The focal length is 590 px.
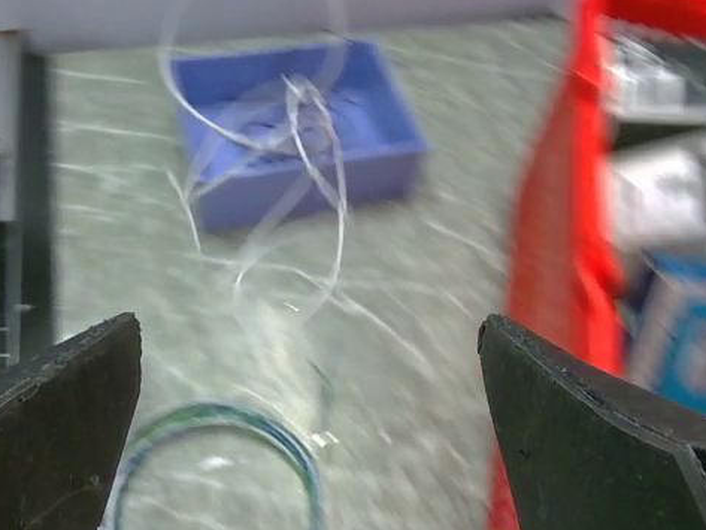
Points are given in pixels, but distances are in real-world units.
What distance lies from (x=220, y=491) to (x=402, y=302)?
0.764ft

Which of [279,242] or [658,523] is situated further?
[279,242]

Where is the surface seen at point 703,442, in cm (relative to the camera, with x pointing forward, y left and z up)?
(7.1, -4.2, -2.1)

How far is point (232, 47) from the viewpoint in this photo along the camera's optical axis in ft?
2.395

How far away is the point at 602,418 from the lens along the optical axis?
3.34 inches

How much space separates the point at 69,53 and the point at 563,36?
66.3 centimetres

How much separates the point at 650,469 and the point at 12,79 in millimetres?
741

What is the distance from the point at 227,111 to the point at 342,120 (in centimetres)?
13.0

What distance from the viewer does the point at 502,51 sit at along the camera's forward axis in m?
0.788

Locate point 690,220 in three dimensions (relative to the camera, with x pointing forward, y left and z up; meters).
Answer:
(0.367, -0.208, 0.028)

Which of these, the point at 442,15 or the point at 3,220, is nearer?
the point at 3,220

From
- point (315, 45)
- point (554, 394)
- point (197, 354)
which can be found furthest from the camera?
point (315, 45)

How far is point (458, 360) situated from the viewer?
0.538 m

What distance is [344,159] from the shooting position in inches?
21.49

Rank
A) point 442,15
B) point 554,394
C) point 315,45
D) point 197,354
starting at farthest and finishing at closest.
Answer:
1. point 442,15
2. point 315,45
3. point 197,354
4. point 554,394

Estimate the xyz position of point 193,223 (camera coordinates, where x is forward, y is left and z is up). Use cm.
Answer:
(57.5, 15.8, 4.1)

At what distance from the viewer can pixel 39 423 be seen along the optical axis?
3.76 inches

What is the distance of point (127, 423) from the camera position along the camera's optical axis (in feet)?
0.450

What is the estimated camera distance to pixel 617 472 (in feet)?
0.265

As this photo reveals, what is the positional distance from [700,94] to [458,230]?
0.258 metres

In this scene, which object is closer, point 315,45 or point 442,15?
point 315,45

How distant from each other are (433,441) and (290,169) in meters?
0.269

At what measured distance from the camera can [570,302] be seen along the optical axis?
36.1cm
